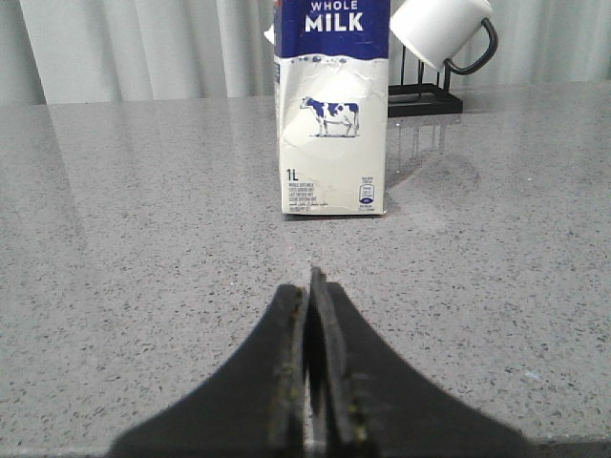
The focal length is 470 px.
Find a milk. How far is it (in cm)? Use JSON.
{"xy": [331, 43], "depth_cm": 29.1}
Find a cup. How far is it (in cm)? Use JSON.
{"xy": [433, 29], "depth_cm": 52.2}
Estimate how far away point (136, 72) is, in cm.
75.1
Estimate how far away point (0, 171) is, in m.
0.475
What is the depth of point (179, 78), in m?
0.748
